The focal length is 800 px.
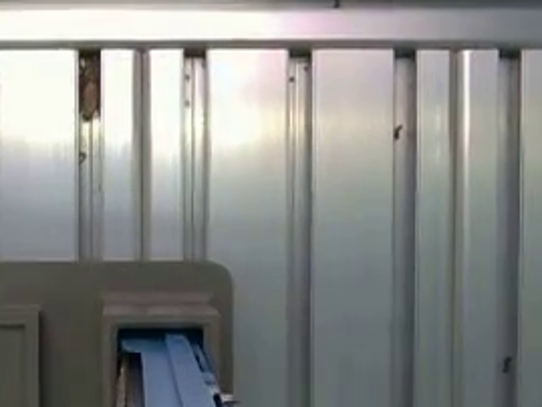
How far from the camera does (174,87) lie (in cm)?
29.9

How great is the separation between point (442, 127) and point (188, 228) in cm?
10.2

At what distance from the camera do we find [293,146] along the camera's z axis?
1.010 feet

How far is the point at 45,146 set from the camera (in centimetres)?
29.0

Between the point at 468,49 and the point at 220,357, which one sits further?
the point at 468,49

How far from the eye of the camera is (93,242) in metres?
0.295

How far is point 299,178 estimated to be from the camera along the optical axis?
0.308 metres

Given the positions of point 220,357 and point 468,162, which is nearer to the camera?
point 220,357

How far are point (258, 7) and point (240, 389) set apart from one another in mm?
143

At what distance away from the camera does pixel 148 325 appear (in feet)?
0.836

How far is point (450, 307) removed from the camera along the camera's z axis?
1.035 ft

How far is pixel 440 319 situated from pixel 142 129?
0.133 m

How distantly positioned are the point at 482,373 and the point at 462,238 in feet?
0.170

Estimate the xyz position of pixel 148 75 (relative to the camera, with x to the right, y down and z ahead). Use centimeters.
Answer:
(-4.6, -4.8, 29.9)

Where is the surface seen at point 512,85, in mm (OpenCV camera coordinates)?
(89, -44, 321)

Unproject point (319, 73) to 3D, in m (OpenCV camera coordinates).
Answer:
(0.017, -0.048, 0.307)

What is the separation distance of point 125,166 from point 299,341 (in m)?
0.093

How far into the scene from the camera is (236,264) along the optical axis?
0.301 metres

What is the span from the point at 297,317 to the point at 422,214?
0.198 feet

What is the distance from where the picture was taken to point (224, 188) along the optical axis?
30.1cm
